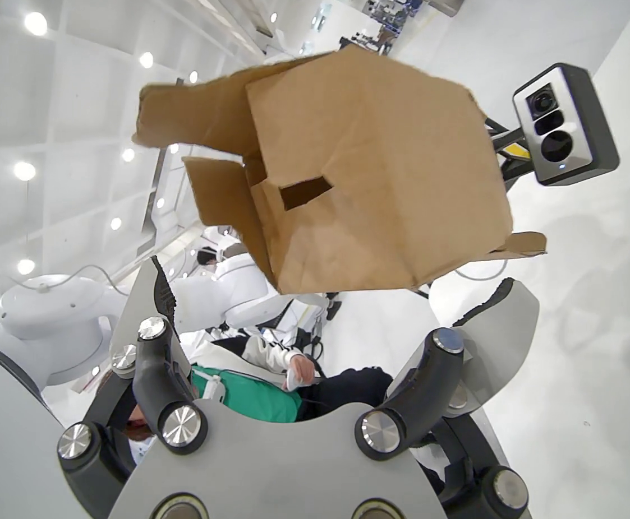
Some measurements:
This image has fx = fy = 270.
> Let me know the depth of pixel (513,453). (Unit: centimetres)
28 centimetres.
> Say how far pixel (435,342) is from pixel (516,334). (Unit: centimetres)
3 centimetres.
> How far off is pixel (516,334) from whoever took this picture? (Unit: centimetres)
8 centimetres.
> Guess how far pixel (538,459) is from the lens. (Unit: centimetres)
26 centimetres.
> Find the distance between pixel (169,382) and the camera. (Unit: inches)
3 inches.
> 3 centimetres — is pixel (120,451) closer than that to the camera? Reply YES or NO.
NO.
